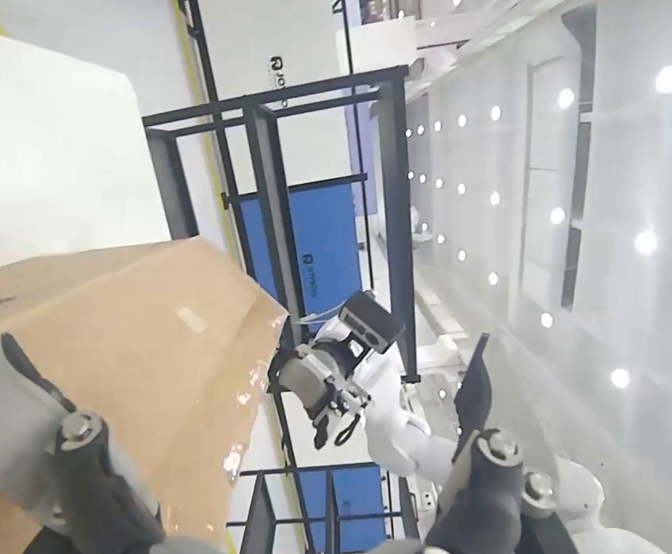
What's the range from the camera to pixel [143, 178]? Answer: About 23.3 inches
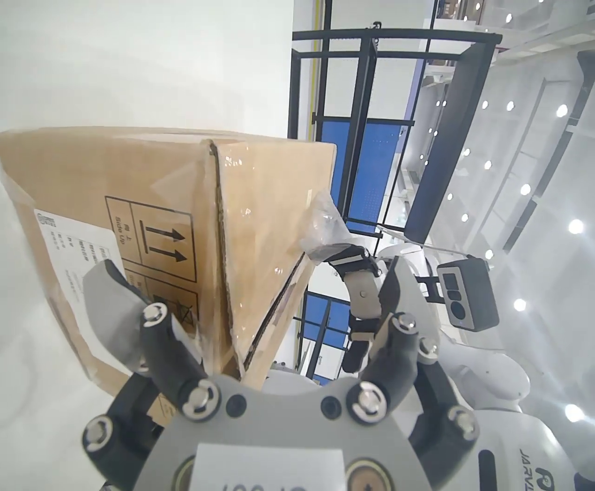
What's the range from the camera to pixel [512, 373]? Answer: About 16.8 inches
